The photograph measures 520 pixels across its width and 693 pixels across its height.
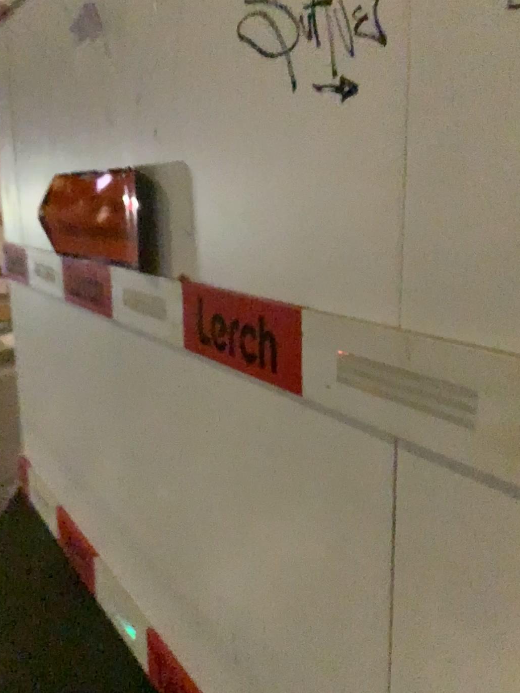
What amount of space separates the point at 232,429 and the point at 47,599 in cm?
138

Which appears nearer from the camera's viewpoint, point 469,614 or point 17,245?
point 469,614

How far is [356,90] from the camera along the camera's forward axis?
1140 mm

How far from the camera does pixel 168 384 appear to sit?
1.89m

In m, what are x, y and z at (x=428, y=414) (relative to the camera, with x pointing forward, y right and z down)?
(1.03, 0.22, 0.09)

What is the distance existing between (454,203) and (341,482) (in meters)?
0.49

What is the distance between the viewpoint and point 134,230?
195 cm

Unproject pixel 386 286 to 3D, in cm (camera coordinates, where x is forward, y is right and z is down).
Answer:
(112, 18, -8)

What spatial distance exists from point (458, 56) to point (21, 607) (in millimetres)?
2257

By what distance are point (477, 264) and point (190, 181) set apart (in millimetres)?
875

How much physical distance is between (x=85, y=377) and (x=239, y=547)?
3.55ft

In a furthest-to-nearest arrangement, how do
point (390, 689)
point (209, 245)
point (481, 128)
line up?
point (209, 245) > point (390, 689) > point (481, 128)

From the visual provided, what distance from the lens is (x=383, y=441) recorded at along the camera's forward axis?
1.16 meters

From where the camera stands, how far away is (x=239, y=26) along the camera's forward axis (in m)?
1.42

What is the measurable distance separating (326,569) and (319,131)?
2.31ft

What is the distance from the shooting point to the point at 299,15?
48.9 inches

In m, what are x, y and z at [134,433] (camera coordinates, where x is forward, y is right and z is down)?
(2.14, -0.33, 0.23)

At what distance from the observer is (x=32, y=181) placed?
284 centimetres

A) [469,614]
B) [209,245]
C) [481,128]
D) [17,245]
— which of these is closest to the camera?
[481,128]

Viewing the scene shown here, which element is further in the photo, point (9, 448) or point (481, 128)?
point (9, 448)

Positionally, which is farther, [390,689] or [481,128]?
[390,689]

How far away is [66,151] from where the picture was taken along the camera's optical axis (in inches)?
97.3

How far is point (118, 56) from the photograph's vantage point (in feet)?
6.39
